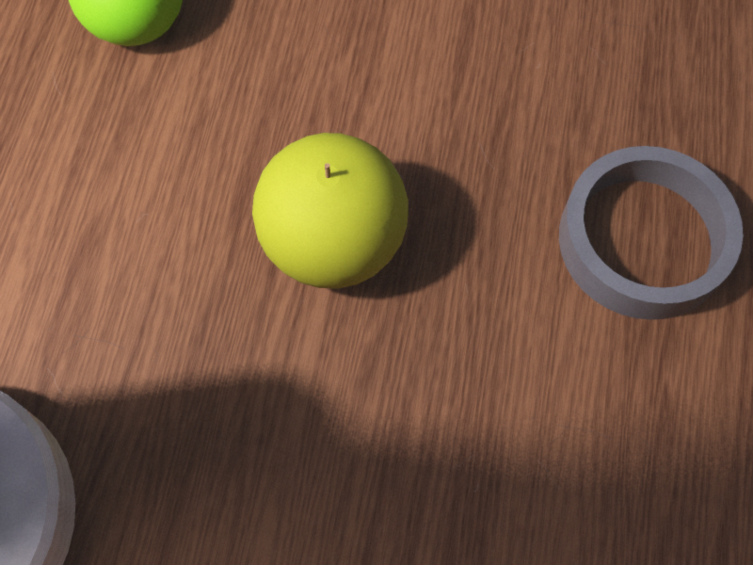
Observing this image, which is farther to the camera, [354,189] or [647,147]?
[647,147]

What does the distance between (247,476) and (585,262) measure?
20.7 centimetres

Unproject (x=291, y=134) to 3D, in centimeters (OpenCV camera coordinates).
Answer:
(-5.0, -8.7, 55.4)

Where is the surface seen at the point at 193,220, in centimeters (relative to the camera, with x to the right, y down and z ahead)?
(-10.3, -3.5, 53.2)

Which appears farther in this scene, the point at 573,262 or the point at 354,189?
the point at 573,262

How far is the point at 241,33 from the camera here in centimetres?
58.1

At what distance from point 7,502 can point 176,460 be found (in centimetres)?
8.2

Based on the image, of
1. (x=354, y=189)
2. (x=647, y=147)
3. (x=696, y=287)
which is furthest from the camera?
(x=647, y=147)

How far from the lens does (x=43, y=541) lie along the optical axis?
0.431 m

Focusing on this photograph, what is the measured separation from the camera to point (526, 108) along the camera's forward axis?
0.562 m

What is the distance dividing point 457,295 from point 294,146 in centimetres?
12.1

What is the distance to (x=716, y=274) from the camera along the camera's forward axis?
496mm

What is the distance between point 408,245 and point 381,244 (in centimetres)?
6.0

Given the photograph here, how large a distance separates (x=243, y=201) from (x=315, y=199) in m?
0.093

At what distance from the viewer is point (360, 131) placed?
1.821 ft

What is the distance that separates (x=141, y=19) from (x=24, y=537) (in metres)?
0.287

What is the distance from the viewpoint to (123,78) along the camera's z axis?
568 millimetres

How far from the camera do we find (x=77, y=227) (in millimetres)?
529

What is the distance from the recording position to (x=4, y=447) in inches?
17.56

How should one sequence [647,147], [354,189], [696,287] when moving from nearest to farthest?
[354,189]
[696,287]
[647,147]

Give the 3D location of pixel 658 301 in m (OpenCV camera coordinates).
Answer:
(0.145, 0.010, 0.489)

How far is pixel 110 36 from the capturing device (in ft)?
1.791

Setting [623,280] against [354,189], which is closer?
[354,189]
